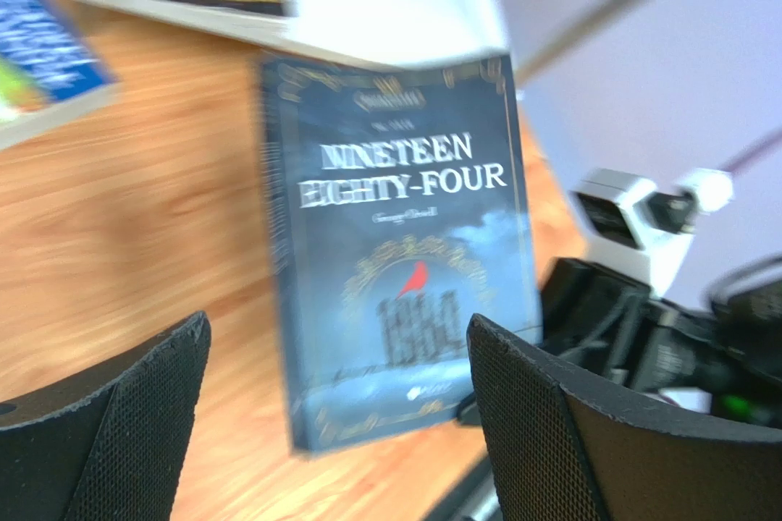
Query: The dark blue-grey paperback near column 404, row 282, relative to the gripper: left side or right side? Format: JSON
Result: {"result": "right"}
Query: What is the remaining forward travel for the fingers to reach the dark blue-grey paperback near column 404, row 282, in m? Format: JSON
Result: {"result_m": 0.076}
